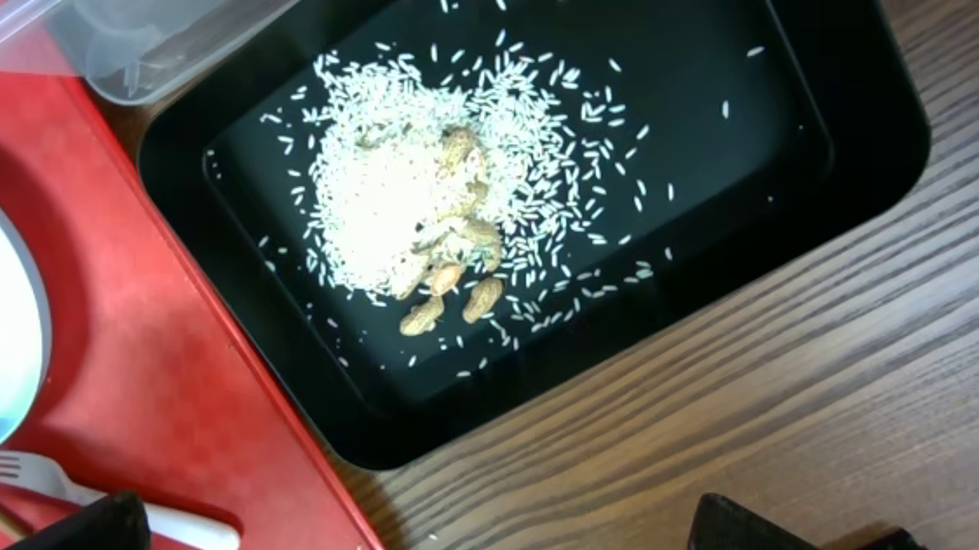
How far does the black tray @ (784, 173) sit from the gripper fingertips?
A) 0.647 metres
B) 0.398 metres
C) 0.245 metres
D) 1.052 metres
C)
